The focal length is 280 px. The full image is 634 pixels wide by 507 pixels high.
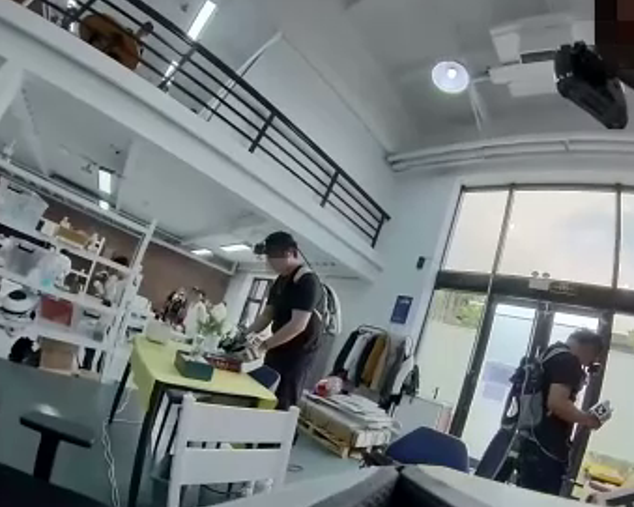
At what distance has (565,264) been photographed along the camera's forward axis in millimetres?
2831

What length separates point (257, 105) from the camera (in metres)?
3.85

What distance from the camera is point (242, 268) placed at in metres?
7.84

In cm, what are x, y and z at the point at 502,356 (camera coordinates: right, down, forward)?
(237.4, 126.3, 294.5)

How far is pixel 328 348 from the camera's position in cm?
466.9

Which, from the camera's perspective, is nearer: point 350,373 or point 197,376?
point 197,376

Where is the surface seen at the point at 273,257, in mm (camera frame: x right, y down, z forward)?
(-308, 23, 2120)

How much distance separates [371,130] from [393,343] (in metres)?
3.72

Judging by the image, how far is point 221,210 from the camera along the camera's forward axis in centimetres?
459.7

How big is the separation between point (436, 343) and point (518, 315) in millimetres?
1278

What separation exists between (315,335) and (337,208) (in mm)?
2981

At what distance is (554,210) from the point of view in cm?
330.3

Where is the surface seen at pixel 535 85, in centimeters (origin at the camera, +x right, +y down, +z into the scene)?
(270.5, -253.5, 302.3)

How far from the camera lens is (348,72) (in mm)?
4599

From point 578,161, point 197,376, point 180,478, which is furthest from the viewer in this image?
point 578,161

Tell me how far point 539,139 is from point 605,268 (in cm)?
207.0

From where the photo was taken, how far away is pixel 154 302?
6.84 meters

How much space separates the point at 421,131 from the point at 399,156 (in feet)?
3.43

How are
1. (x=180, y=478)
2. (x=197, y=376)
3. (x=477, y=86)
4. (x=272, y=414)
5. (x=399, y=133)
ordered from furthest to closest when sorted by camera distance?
(x=399, y=133), (x=477, y=86), (x=197, y=376), (x=272, y=414), (x=180, y=478)

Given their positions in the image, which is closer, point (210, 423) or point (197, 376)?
point (210, 423)

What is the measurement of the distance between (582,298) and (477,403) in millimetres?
1964

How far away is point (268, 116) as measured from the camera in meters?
3.85
